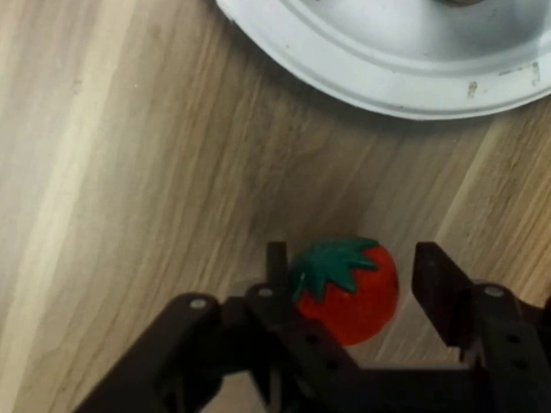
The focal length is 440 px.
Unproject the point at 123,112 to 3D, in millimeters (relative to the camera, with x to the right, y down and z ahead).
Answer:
(-57, -35, 163)

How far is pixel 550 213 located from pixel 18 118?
0.766 feet

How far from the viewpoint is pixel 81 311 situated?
0.597 ft

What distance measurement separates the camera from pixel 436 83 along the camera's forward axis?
0.163m

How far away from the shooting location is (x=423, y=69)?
0.545 ft

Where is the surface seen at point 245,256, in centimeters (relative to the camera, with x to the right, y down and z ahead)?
(-1.3, 2.2, 18.8)

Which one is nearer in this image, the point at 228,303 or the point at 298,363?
the point at 298,363

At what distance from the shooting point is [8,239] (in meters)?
0.169

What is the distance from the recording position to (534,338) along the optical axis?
3.81 inches

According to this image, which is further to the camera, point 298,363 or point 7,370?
point 7,370

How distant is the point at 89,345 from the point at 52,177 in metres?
0.074

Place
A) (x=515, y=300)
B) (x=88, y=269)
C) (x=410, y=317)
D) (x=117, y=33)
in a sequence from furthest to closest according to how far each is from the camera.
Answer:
(x=410, y=317) > (x=88, y=269) > (x=117, y=33) > (x=515, y=300)

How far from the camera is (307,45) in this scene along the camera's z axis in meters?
0.151

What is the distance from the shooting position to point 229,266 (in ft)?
0.616

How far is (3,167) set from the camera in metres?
0.162

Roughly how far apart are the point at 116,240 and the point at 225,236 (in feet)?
0.144

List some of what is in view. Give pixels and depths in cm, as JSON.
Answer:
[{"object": "tomato", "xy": [361, 306], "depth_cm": 15.0}, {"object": "plate", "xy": [408, 93], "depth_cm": 16.2}, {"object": "table", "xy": [41, 170], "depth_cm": 16.4}]

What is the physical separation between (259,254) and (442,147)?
92 millimetres
